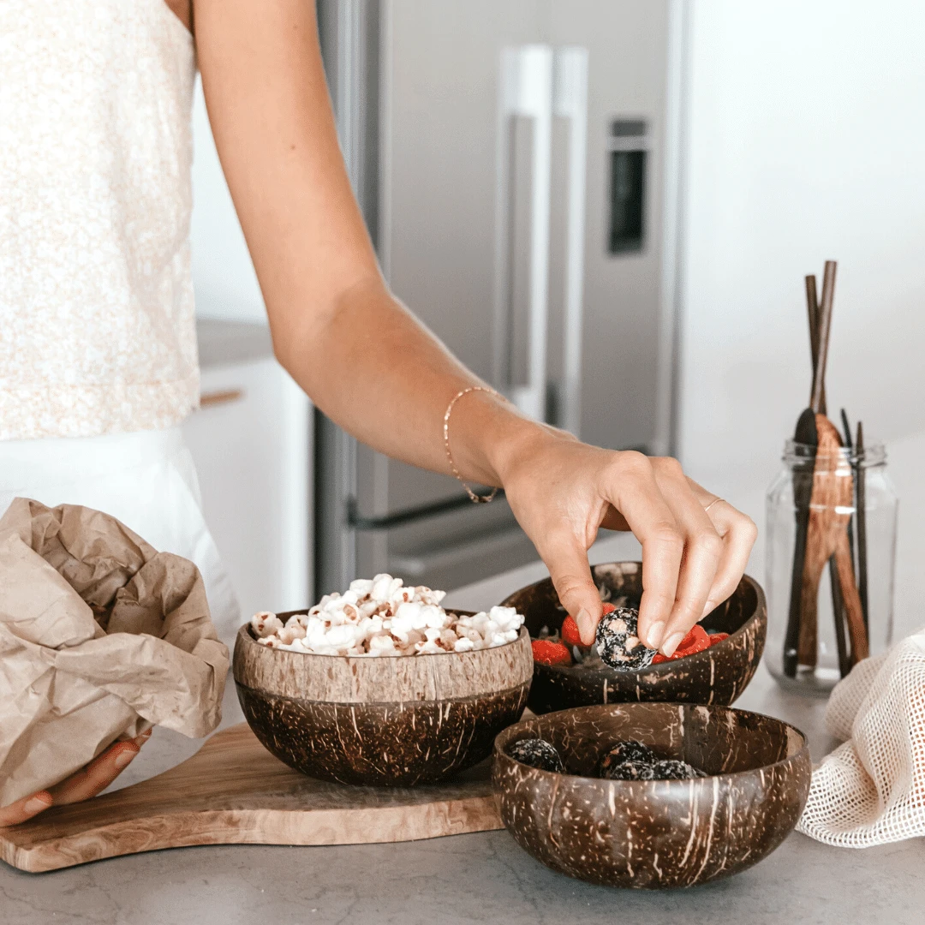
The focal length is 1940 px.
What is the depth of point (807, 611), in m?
1.055
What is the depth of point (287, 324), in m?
1.130
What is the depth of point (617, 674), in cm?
87.8
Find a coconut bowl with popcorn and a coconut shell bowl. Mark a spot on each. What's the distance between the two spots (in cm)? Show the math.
Coconut bowl with popcorn: pixel (383, 683), depth ≈ 82.7 cm
Coconut shell bowl: pixel (656, 808), depth ≈ 76.2 cm
Offset in the image plane ≈ 11.7 cm
Depth offset = 82.7 - 76.2 = 6.5 cm
Distance = √(offset in the image plane² + depth offset²) = √(11.7² + 6.5²) = 13.4 cm
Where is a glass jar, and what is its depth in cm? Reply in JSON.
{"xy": [829, 564], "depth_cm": 105.2}
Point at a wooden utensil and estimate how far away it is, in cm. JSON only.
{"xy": [806, 486], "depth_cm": 105.5}
